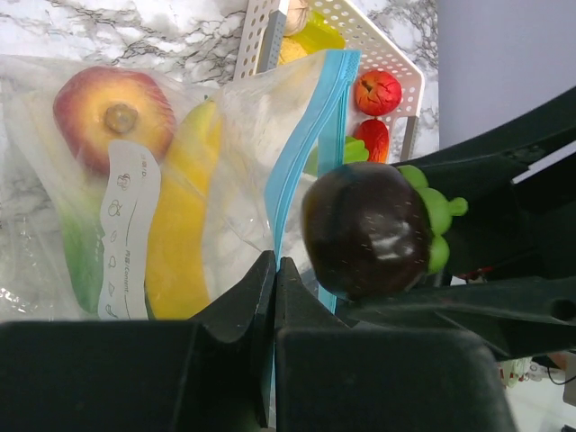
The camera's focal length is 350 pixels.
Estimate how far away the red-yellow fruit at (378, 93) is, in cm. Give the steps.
Physical size ≈ 6.1 cm
Opposite edges: (378, 71), (378, 115)
Size in the image = 115 − 71 = 44 px
Distance = focal length × physical size ÷ size in the image = 350 × 6.1 ÷ 44 = 48.5 cm
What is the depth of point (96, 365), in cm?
3.1
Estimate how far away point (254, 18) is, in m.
0.361
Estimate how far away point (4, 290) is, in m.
0.279
